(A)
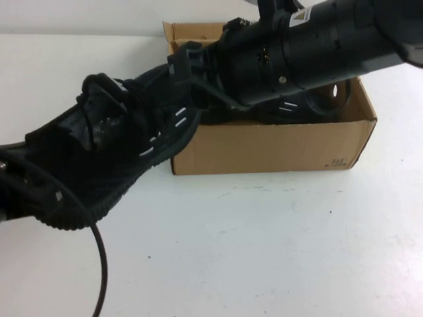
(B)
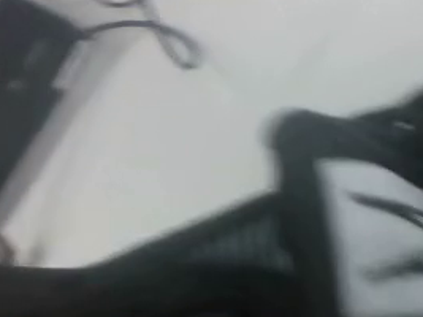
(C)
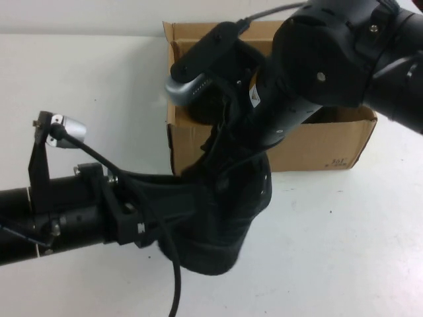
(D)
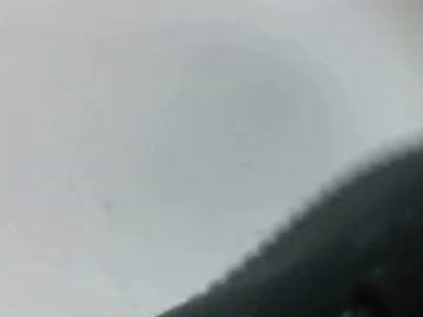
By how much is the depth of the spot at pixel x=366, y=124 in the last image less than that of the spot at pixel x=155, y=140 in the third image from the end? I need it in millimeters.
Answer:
335 millimetres
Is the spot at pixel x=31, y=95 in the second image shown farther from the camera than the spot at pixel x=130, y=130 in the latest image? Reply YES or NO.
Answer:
YES
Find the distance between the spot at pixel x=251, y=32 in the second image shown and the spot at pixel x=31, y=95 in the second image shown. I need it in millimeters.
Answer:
approx. 187 millimetres
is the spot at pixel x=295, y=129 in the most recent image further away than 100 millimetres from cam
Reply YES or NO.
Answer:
YES
